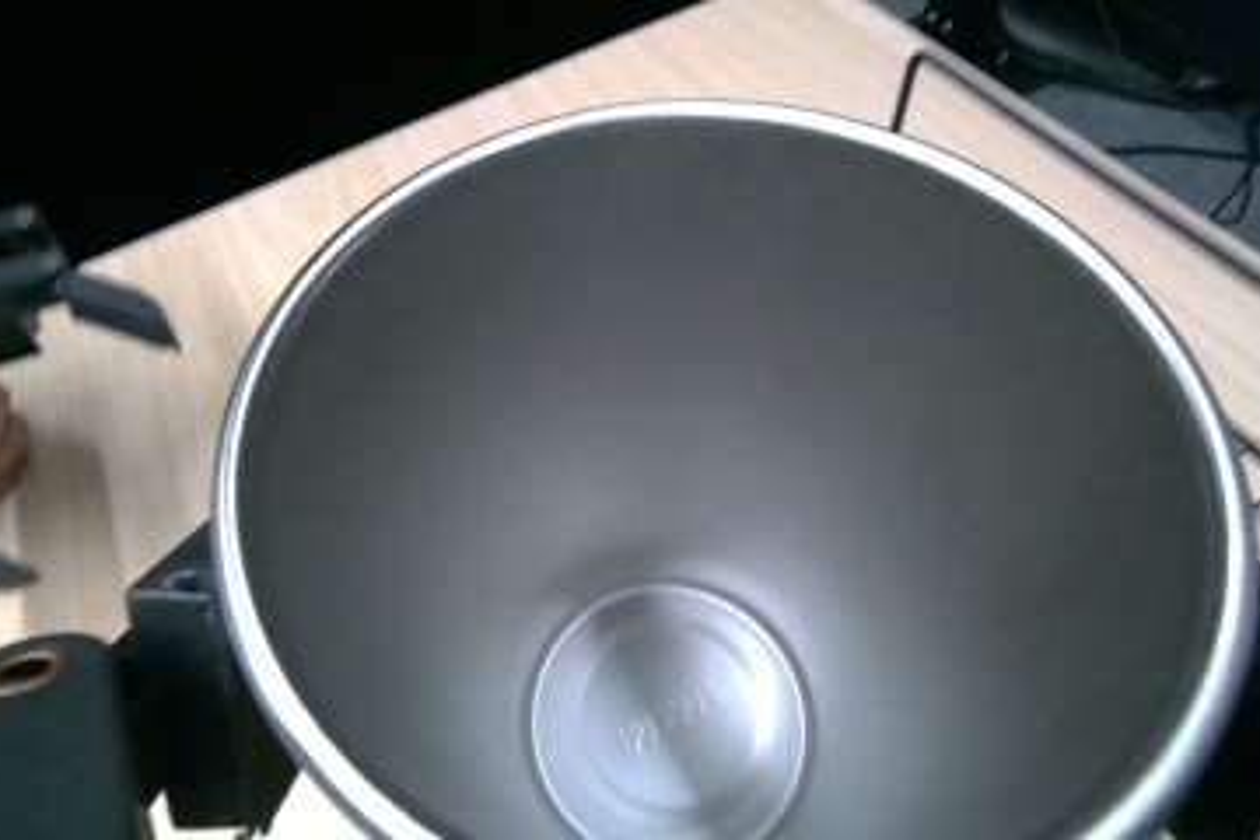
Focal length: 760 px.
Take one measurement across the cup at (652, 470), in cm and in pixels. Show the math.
Actual size ≈ 7.1 cm
Endpoints: (218, 470), (1237, 470)
Size in the image = 1237 - 218 = 1019 px
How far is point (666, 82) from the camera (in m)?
0.44
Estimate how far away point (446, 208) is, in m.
0.07
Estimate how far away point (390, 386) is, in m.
0.08
